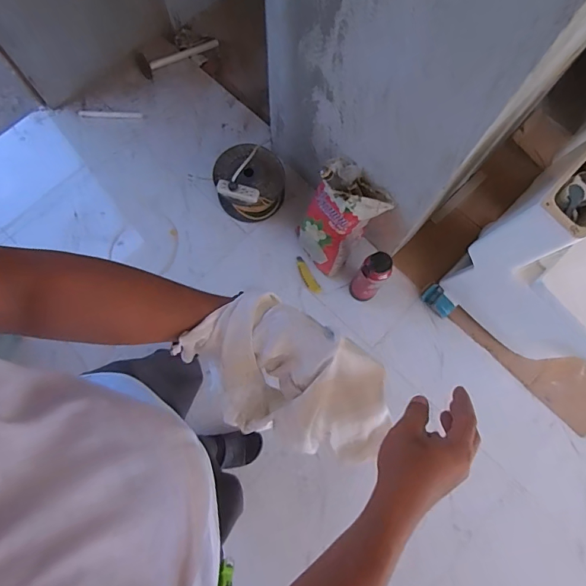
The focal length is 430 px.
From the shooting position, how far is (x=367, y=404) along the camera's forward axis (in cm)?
50.6

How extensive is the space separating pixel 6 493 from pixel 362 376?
1.064 feet

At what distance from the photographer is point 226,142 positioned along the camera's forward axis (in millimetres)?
1818

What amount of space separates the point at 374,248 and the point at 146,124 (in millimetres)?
1158

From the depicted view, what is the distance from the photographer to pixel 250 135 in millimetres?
1813

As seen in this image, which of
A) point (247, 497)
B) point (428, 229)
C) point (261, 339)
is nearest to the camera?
point (261, 339)

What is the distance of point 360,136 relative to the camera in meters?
1.217

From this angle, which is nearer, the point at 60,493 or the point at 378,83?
the point at 60,493

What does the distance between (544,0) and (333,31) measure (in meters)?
0.487

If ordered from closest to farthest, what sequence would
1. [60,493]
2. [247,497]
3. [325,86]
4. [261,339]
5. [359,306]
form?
[60,493]
[261,339]
[325,86]
[247,497]
[359,306]

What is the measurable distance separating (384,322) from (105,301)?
1.234m

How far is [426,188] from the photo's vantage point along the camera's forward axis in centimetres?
117.8

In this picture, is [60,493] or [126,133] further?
[126,133]

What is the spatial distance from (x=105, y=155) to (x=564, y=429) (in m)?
2.118

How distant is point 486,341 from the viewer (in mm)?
1574

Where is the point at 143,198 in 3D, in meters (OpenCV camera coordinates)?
(-0.603, -0.380, 1.720)

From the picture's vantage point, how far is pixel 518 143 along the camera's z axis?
1919 mm

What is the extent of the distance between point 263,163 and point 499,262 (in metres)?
0.862

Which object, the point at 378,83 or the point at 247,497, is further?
the point at 247,497

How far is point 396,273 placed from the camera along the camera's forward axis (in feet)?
5.200

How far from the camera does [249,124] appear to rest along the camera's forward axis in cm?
183.3

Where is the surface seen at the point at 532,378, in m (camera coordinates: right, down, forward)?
(0.871, 0.309, 1.546)

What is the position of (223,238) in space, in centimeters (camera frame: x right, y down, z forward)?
(-27.1, -21.1, 165.4)
